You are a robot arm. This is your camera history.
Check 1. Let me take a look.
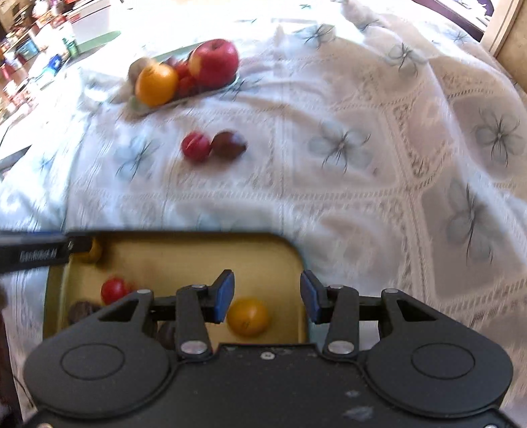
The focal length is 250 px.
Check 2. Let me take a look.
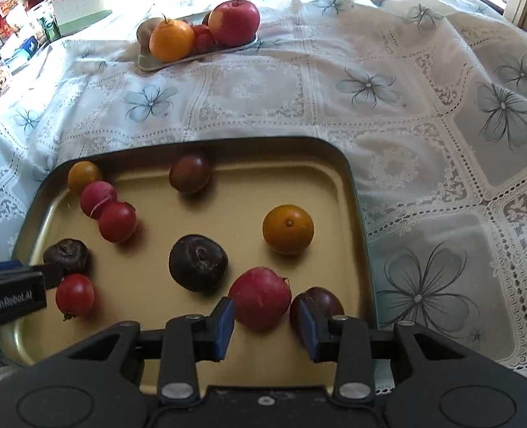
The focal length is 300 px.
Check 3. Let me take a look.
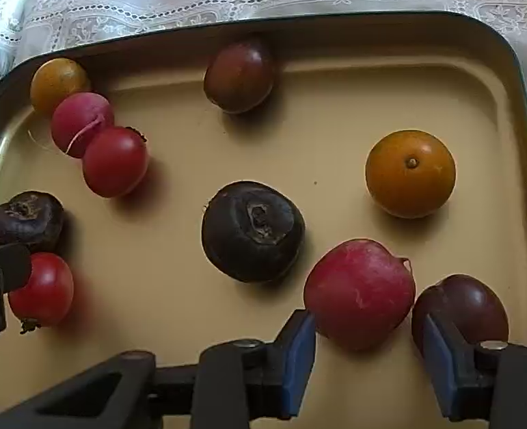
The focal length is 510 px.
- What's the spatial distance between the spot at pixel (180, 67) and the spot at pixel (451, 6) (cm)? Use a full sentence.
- The distance separating the spot at pixel (180, 67) and the spot at pixel (451, 6) is roughly 15.8cm.
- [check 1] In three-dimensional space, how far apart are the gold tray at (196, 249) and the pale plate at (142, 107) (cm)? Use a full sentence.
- As the crow flies, the gold tray at (196, 249) to the pale plate at (142, 107) is 27.1cm.
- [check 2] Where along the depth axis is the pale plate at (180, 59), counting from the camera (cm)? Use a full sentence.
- The depth of the pale plate at (180, 59) is 40.6cm.
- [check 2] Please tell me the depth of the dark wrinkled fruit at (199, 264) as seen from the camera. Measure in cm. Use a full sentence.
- The camera sees the dark wrinkled fruit at (199, 264) at a depth of 20.7cm.
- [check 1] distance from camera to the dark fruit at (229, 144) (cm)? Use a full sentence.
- Measured from the camera, the dark fruit at (229, 144) is 27.4cm away.
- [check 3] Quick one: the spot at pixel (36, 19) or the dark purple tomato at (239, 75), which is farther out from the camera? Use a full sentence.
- As for the dark purple tomato at (239, 75) and the spot at pixel (36, 19), the farther away is the spot at pixel (36, 19).
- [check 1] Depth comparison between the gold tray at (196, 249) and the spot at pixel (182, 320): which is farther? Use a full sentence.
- Of the two, the gold tray at (196, 249) and the spot at pixel (182, 320), the farther is the gold tray at (196, 249).
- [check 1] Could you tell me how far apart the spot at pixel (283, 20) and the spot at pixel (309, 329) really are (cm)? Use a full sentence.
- Taking depth into account, the spot at pixel (283, 20) and the spot at pixel (309, 329) are 57.7cm apart.
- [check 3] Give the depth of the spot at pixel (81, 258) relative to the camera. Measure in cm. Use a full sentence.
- The spot at pixel (81, 258) is at a depth of 26.0cm.
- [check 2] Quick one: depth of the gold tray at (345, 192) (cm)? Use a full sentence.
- The distance between the lens and the gold tray at (345, 192) is 25.4cm.
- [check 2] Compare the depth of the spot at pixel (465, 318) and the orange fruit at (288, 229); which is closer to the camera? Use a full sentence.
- Between the spot at pixel (465, 318) and the orange fruit at (288, 229), the one closer to the camera is the spot at pixel (465, 318).
